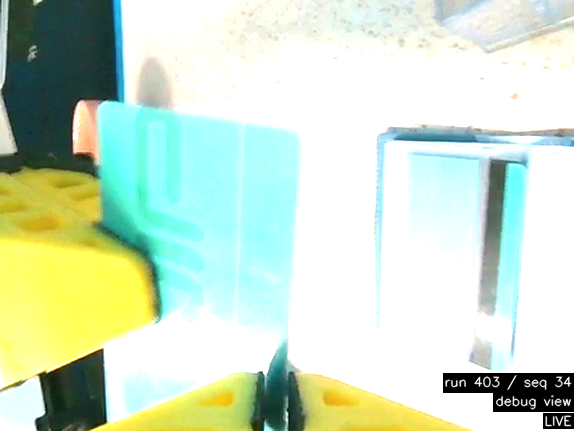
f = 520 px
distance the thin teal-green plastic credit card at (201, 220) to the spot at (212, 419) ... 0.037 meters
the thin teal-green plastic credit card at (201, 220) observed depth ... 0.096 meters
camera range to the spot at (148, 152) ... 0.099 meters
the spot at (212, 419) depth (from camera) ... 0.071 meters
